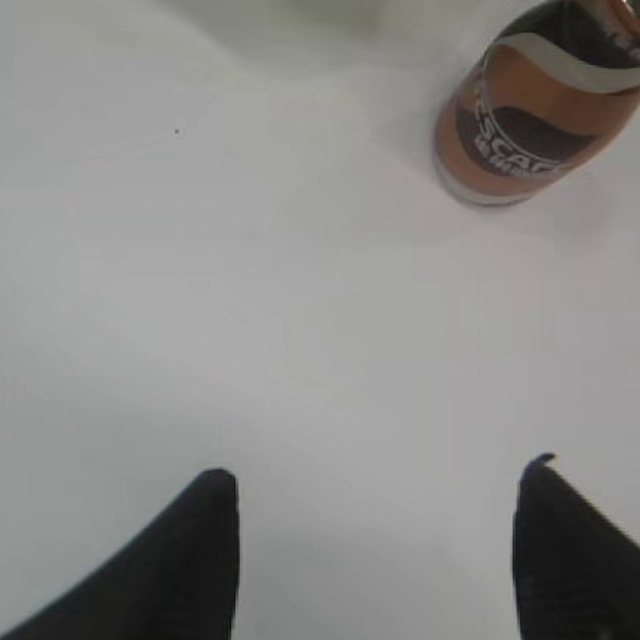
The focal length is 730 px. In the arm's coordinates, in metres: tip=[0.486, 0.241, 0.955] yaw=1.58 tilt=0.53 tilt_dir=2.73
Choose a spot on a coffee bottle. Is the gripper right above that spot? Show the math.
Coffee bottle: at (560, 82)
Spot straight below the gripper: (266, 453)
Gap right in the picture ~ 0.082 m
Gap up in the picture ~ 0.125 m
Picture right, in the arm's axes = (cos(yaw), sin(yaw)) = (cos(1.58), sin(1.58)) = (-0.009, 1.000)
Picture up, in the arm's axes = (-sin(yaw), cos(yaw)) = (-1.000, -0.009)
Move = gap right * picture right + gap up * picture up = 0.082 * (-0.009, 1.000) + 0.125 * (-1.000, -0.009) = (-0.126, 0.081) m
New position = tip + move = (0.486, 0.241) + (-0.126, 0.081) = (0.360, 0.322) m
Length of the move = sqrt((-0.126)**2 + 0.081**2) = 0.150 m
Lined up (within 0.02 m)? 0.150 >= 0.02, so no
